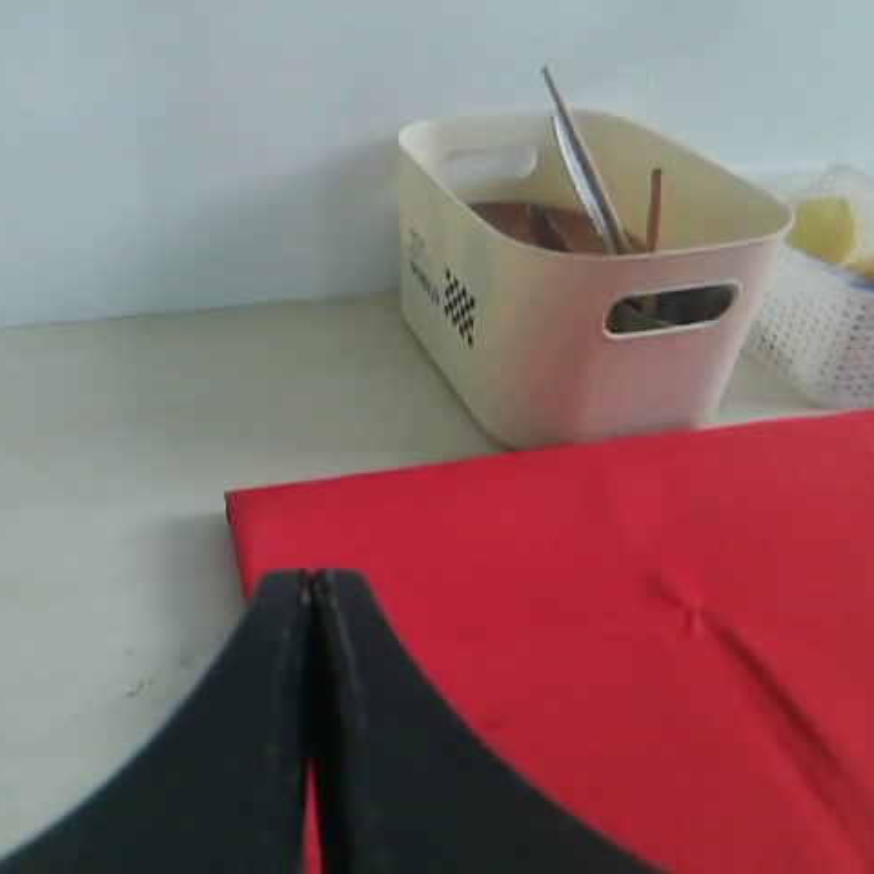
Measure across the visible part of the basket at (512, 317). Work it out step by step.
Physical size ≈ 23.9 cm
Edges: (401, 281), (765, 275)
Size in pixels = √((765 - 401)² + (281 - 275)²) = 364 px
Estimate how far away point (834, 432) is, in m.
0.541
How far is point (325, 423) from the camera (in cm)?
57.8
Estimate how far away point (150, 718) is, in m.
0.397
